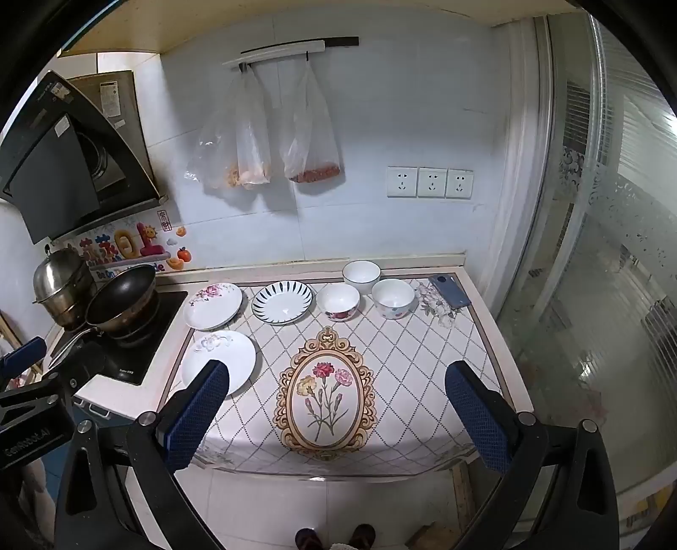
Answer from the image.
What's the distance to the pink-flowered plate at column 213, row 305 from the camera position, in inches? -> 30.9
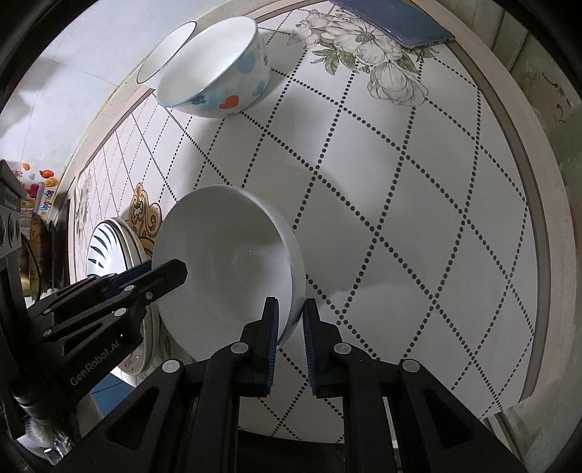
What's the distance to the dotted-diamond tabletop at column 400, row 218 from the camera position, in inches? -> 5.4
